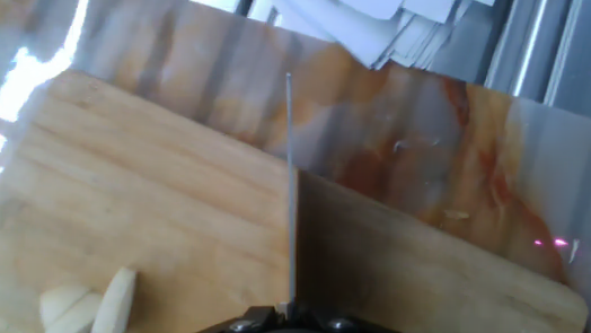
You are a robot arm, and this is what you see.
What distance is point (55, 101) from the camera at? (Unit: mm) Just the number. 298
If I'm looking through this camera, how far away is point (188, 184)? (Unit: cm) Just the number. 29.2
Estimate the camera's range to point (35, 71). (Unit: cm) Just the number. 31.7
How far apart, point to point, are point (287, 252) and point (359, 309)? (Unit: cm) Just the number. 5.1
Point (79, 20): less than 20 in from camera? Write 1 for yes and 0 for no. 1
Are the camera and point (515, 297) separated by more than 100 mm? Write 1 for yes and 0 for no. 1
